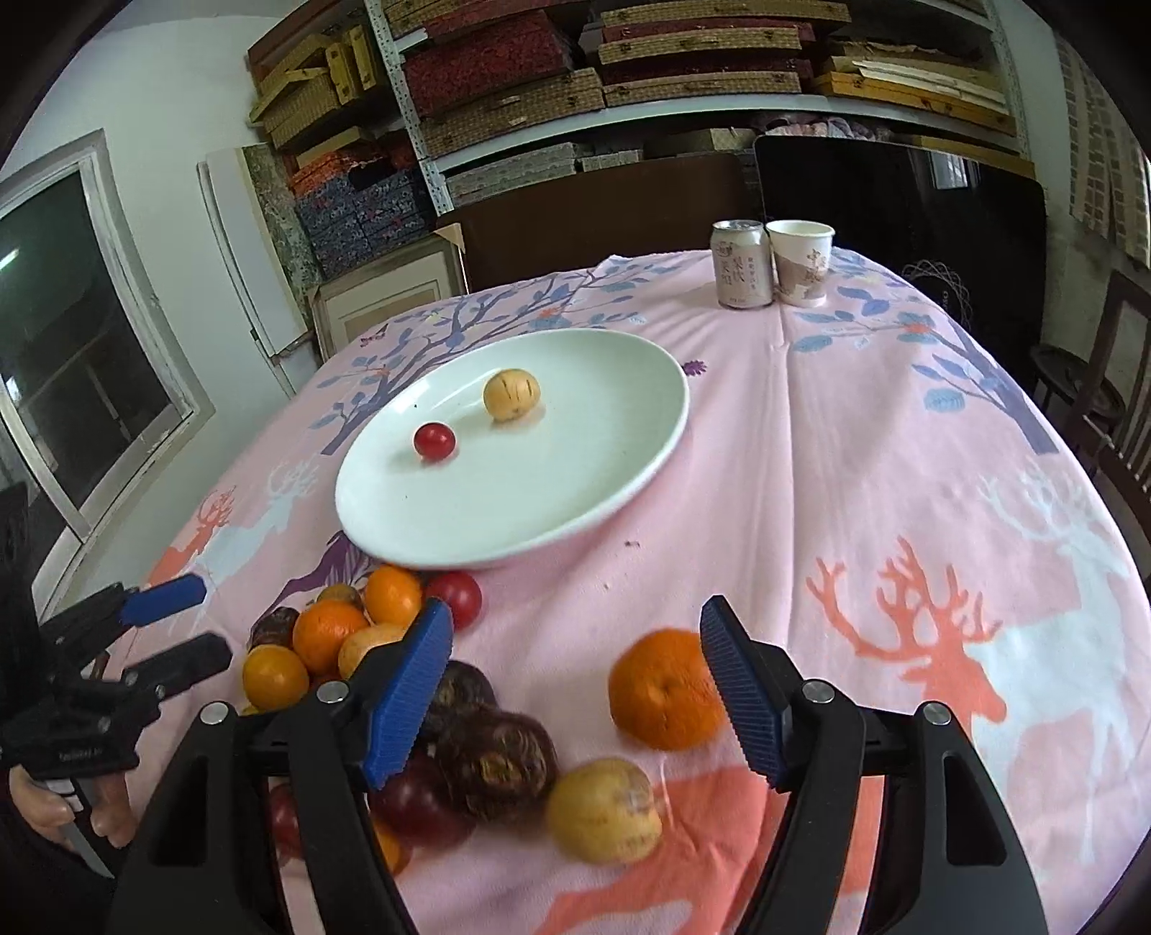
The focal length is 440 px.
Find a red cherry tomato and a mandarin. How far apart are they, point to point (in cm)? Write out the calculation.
Red cherry tomato: at (457, 589), depth: about 21.3 cm
Mandarin: at (665, 703), depth: about 13.4 cm
Offset in the image plane: about 9.2 cm
Depth offset = 21.3 - 13.4 = 7.9 cm
Total distance = sqrt(offset in the image plane^2 + depth offset^2) = sqrt(9.2^2 + 7.9^2) = 12.1 cm
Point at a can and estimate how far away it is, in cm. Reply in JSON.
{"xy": [741, 251], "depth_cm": 37.8}
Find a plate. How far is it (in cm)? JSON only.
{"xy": [521, 485], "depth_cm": 28.6}
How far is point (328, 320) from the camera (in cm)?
132.5
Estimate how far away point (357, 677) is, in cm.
8.0
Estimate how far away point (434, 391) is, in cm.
38.1
